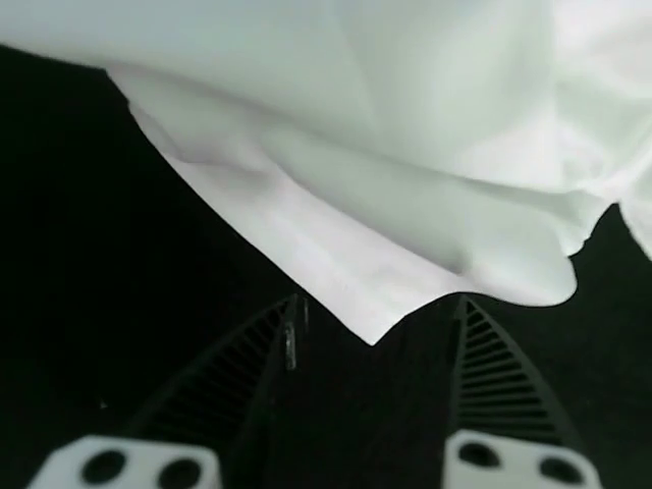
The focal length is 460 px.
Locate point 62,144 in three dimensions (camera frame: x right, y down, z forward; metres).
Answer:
(-0.089, -0.032, 0.160)

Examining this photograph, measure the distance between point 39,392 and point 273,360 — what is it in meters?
0.151

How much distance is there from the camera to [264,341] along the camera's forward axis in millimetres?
119

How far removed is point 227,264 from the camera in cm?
17.4

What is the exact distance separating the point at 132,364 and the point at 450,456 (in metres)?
0.156

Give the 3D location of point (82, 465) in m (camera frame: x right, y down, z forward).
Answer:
(-0.039, 0.037, 0.075)

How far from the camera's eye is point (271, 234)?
15.9cm

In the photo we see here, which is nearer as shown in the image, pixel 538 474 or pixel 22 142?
pixel 538 474

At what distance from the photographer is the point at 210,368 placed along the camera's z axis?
107 millimetres

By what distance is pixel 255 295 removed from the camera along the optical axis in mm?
177

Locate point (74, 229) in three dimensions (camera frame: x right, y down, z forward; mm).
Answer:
(-91, -3, 173)

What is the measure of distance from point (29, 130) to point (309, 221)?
0.101 meters

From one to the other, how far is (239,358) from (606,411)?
168mm

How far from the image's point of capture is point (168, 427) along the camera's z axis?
8.8 centimetres

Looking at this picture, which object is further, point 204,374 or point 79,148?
point 79,148

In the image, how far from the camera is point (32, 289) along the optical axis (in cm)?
18.4

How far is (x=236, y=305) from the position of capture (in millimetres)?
181

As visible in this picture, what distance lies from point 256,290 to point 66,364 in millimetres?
93

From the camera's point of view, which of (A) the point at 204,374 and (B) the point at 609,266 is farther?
(B) the point at 609,266

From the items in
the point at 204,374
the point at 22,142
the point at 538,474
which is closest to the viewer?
the point at 538,474

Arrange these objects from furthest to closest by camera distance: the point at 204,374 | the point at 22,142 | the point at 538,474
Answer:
the point at 22,142 > the point at 204,374 > the point at 538,474

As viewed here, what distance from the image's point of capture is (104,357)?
19.6cm

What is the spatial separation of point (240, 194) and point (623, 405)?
17.9cm
